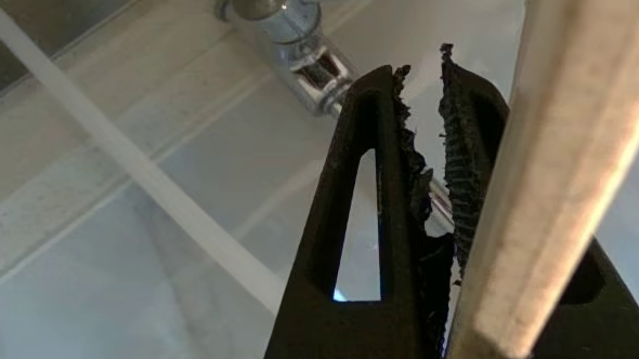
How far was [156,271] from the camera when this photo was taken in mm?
525

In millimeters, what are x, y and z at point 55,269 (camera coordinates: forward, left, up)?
(522, 191, -64)

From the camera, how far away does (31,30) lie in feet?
1.508

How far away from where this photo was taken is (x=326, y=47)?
48.6 cm

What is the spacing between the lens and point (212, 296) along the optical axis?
0.523 meters

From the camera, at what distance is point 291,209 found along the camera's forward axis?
528 mm

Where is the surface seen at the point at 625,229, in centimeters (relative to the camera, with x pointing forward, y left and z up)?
(52.6, -23.5, -3.9)

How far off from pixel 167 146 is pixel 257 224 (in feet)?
0.298

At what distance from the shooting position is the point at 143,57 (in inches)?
19.47

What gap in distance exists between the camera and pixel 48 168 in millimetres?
526

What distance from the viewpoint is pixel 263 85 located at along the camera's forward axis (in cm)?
54.5

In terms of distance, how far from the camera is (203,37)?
0.522m

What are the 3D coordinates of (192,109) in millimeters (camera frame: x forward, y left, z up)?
(539, 98, 55)
